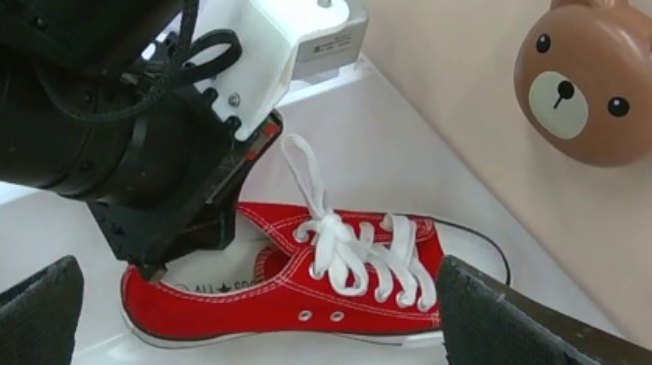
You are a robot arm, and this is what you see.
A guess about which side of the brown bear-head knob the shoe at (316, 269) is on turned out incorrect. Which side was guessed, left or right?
Right
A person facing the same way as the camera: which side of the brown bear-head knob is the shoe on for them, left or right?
Left
